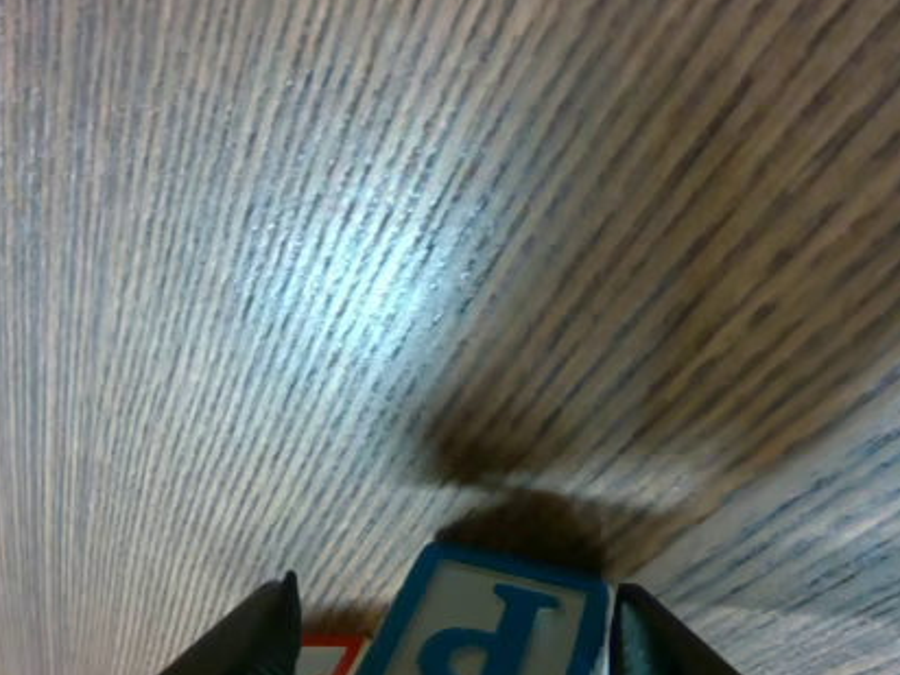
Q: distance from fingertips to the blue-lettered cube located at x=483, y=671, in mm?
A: approximately 8 mm
